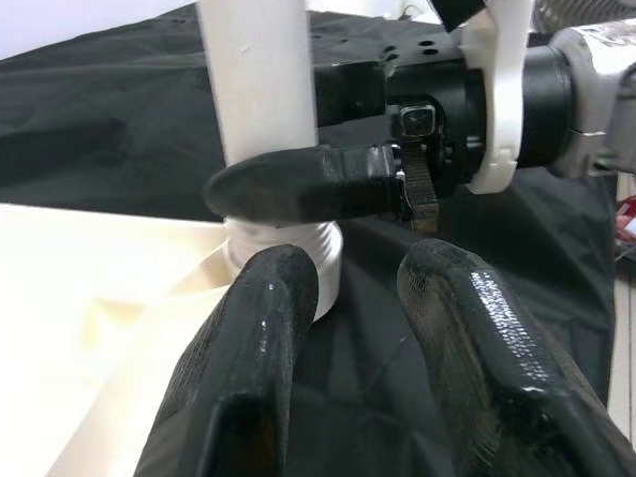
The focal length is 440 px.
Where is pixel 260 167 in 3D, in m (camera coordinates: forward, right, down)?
(0.148, -0.020, -0.024)

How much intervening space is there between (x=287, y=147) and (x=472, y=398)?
0.115 m

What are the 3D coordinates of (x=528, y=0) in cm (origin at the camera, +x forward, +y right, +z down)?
(13.0, 6.3, -7.2)

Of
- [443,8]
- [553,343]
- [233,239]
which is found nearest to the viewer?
[553,343]

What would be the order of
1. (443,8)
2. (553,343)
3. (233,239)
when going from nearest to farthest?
(553,343) → (443,8) → (233,239)

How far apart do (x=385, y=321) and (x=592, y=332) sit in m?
0.116

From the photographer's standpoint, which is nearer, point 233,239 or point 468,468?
point 468,468

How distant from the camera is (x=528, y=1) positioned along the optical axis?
5.14 inches

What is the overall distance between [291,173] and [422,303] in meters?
0.076

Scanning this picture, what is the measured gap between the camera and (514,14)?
133 millimetres

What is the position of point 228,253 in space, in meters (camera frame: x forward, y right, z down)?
(0.205, -0.042, 0.007)

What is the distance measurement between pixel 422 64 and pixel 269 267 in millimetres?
106

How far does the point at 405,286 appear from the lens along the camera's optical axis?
9.8 cm

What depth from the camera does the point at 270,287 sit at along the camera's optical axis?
0.074 m

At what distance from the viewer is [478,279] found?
71 millimetres

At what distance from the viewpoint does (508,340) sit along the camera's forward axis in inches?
2.38

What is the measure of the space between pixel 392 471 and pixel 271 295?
0.145 metres

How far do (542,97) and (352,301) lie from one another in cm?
14.3

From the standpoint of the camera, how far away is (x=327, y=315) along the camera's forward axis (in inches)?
9.77

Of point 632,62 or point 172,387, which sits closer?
point 172,387

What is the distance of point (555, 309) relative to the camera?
253 mm

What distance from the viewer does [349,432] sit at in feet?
0.642

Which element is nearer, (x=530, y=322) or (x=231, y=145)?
(x=530, y=322)
